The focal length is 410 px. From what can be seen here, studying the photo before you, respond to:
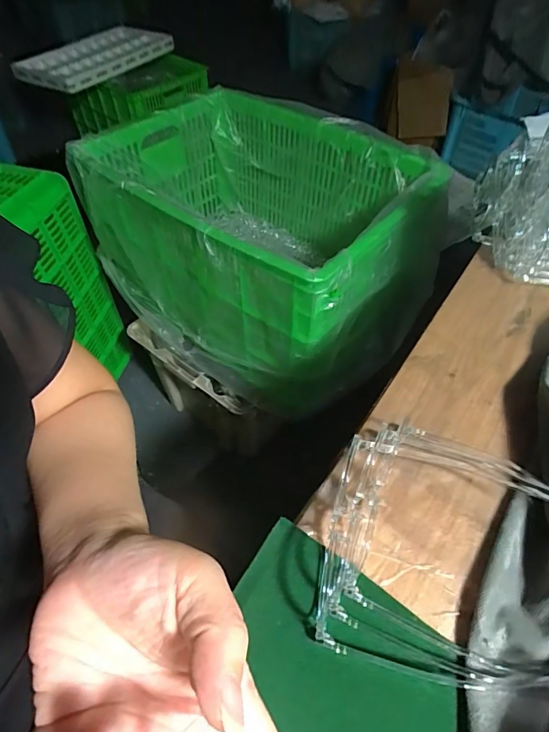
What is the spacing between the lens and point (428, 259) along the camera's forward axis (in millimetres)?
783

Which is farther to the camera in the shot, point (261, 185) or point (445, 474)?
point (261, 185)

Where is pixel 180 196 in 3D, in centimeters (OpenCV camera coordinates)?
(-22.8, -41.2, 100.8)

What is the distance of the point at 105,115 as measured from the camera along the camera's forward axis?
164.4cm

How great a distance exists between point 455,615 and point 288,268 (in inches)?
18.06

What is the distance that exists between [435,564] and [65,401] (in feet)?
0.976

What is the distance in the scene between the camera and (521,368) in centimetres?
41.9

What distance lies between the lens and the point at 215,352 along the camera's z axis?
877 mm

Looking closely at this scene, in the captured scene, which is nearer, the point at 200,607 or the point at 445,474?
the point at 200,607

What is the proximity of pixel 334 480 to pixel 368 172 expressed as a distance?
29.22 inches

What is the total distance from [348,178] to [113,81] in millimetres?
1197

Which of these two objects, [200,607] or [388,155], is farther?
[388,155]

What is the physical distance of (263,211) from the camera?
42.61 inches

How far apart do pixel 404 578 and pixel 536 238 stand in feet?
1.391

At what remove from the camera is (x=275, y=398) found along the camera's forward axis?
85.3cm

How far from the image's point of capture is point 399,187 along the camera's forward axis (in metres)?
0.846

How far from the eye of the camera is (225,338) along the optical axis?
0.839 metres

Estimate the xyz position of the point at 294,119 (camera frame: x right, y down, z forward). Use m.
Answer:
(0.042, -0.518, 0.872)

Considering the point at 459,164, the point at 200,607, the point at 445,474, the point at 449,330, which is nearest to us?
the point at 200,607

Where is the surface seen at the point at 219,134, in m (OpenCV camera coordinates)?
(-0.126, -0.534, 0.957)

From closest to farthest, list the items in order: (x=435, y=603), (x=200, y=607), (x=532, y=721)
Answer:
(x=200, y=607), (x=532, y=721), (x=435, y=603)

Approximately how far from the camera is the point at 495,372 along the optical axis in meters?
0.425

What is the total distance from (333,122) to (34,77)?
4.393 ft
